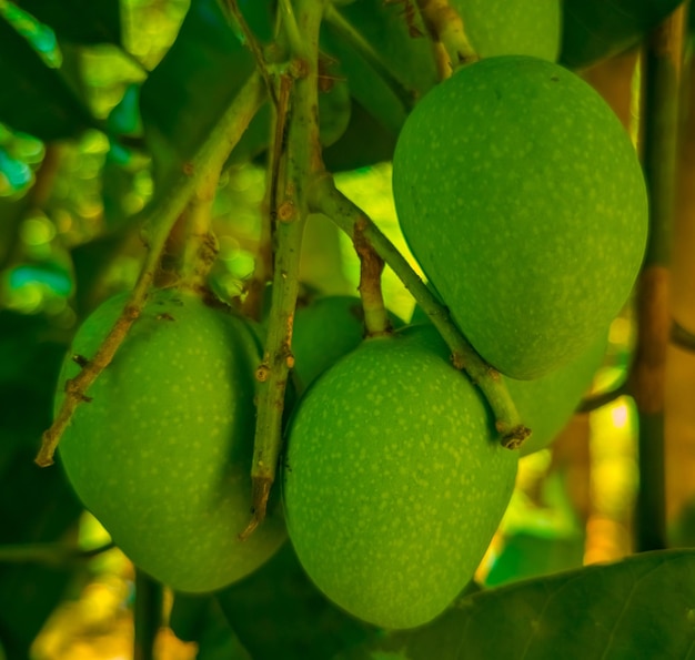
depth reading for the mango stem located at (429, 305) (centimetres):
45.5
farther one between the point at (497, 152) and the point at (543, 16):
point at (543, 16)
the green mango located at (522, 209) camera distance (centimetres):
42.3
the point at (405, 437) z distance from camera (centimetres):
44.2
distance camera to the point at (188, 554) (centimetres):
47.4
